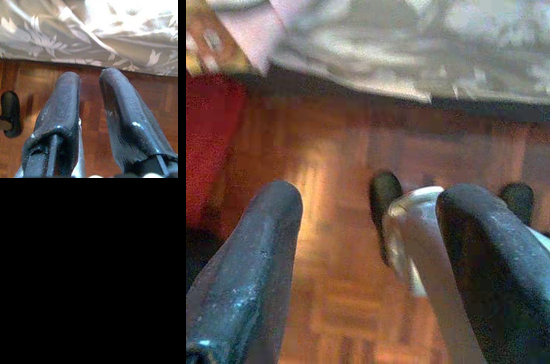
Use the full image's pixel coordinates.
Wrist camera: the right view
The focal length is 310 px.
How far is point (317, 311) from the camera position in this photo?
0.658 meters

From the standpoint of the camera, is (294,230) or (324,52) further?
(324,52)

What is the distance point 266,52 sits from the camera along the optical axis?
0.250 m

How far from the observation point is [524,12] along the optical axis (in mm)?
241

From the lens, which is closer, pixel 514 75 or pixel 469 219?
pixel 469 219

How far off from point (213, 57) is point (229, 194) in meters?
0.442

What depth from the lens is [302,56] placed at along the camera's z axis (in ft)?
1.126

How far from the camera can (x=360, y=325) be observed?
660 mm

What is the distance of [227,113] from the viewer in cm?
55.0

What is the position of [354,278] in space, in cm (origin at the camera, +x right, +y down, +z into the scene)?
(-3.2, 20.6, 65.4)

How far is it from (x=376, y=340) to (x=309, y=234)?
27.2 centimetres

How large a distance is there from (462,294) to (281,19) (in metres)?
0.231

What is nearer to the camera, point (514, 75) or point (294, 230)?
point (294, 230)

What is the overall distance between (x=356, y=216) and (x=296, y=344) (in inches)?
12.46

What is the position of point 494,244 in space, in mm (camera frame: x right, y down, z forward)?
(28, 14, 69)

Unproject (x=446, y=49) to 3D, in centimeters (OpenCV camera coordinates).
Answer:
(7.8, -13.3, 31.0)

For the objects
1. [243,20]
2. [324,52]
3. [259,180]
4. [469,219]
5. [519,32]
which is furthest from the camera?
[259,180]

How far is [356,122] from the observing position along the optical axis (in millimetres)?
635

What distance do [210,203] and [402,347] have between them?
0.524m

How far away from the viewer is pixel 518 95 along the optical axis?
39.8cm

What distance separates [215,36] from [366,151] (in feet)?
1.378

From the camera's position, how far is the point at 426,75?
1.221ft

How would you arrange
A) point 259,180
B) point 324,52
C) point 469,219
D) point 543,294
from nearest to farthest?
point 543,294 < point 469,219 < point 324,52 < point 259,180
